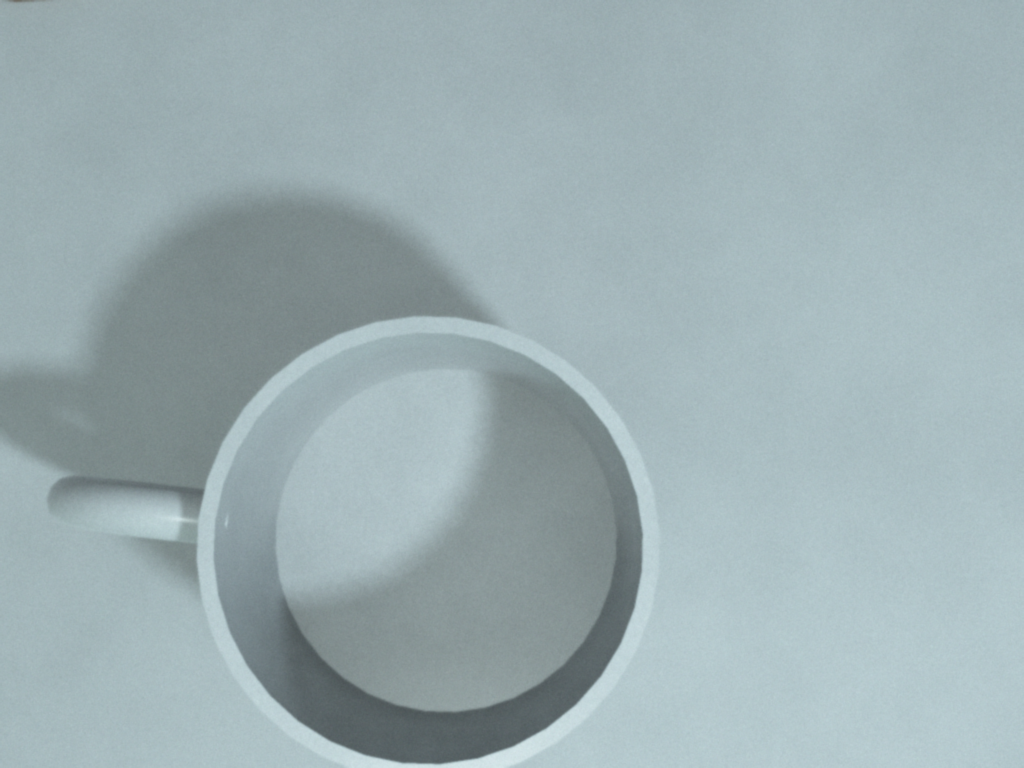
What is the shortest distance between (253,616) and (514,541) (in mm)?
69

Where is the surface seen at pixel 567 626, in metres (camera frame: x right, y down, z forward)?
(0.013, 0.055, 0.342)

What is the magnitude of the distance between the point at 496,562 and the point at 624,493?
0.053 meters

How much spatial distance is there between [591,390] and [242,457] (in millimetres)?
66

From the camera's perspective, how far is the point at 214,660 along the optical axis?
346 millimetres

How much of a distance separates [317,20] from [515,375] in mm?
101

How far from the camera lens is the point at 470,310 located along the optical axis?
35.2 cm

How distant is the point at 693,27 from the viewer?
0.358 meters

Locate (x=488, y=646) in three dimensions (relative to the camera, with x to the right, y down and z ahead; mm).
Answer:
(-5, 59, 342)

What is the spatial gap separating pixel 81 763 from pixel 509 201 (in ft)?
0.529

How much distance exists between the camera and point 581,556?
343 mm

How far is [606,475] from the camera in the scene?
1.104 ft

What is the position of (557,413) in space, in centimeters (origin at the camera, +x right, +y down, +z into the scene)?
(1.0, 0.7, 34.6)

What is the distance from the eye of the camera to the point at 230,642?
0.272 meters

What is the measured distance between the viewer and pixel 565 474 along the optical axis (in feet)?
1.132

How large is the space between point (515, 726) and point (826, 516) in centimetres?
9.7

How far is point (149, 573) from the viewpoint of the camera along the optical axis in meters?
0.347

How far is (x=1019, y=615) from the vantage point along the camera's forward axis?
346mm
